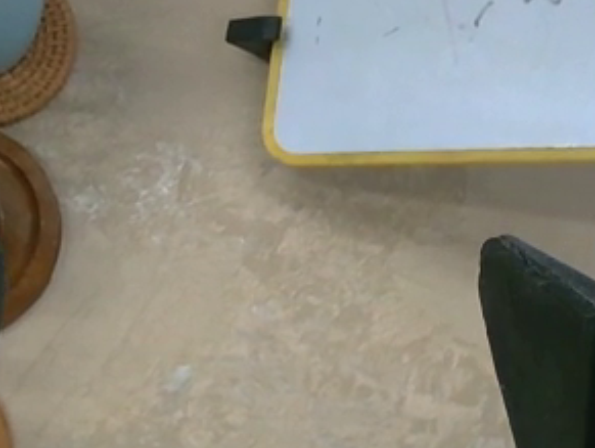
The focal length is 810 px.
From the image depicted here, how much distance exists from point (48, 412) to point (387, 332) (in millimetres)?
173

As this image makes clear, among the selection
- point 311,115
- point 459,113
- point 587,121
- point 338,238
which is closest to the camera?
point 587,121

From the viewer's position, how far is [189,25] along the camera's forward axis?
43.8 centimetres

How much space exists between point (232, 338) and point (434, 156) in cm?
13.5

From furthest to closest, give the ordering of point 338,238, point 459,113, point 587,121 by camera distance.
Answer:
point 338,238 > point 459,113 > point 587,121

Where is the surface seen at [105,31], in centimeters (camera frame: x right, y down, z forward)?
(-10.5, -10.5, 42.8)

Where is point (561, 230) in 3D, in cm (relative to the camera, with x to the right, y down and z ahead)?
(14.5, 0.3, 45.4)

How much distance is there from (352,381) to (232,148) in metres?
0.136

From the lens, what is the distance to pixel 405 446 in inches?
16.26

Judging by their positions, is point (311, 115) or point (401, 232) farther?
point (401, 232)

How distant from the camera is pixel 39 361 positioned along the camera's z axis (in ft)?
1.272

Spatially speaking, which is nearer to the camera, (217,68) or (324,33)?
(324,33)

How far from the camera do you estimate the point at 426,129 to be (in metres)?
0.374

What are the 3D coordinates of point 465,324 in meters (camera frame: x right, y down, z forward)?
(0.087, 0.052, 0.432)

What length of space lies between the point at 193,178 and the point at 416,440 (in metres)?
0.174

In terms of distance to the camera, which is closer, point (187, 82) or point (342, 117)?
point (342, 117)

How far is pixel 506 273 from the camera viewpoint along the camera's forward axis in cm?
13.9

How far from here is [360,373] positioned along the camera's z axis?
0.416 m

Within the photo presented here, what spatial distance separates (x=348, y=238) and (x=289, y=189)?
41 millimetres

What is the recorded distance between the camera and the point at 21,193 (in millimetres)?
393

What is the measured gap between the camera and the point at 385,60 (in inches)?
15.38

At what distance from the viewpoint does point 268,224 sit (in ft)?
1.389

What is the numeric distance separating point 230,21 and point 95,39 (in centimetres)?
7.6
